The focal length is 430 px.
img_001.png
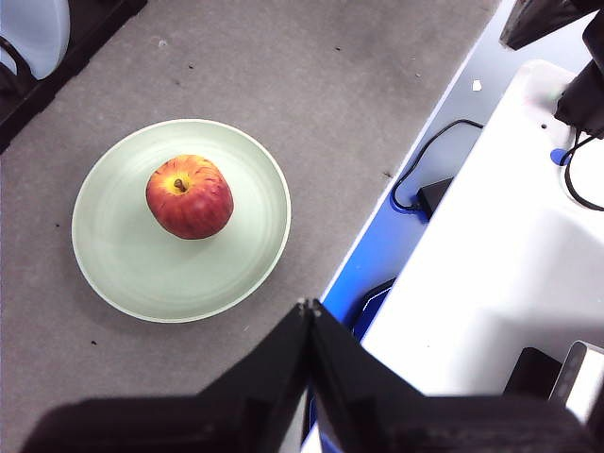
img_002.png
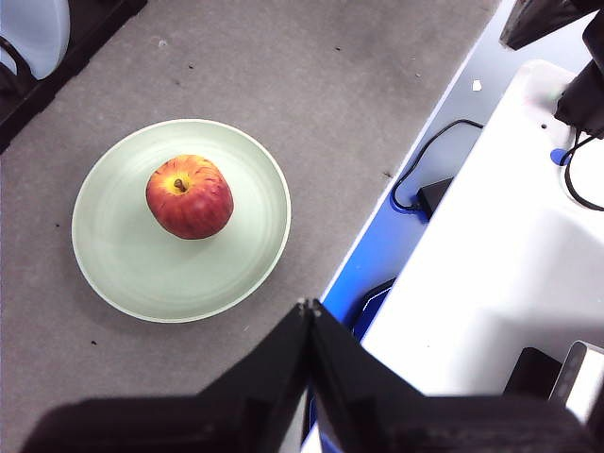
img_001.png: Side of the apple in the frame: left.
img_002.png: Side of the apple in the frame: left.
